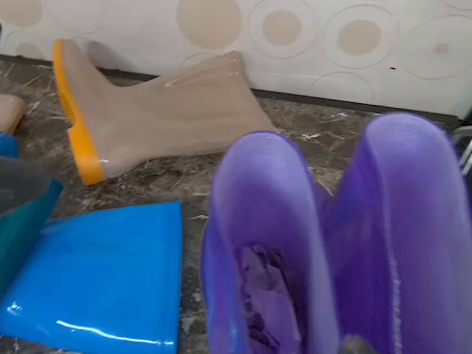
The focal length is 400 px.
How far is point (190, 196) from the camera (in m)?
0.530
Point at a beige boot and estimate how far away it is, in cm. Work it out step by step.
Pixel: (183, 113)
Edge pixels: (66, 114), (241, 69)
Span in pixels = √((241 − 66)² + (114 − 69)²) = 181 px
Physical span ≈ 26.6 cm
Depth = focal length × physical span / span in pixels = 400 × 26.6 / 181 = 58.8 cm
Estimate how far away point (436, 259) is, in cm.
19.2
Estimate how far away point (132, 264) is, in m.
0.434
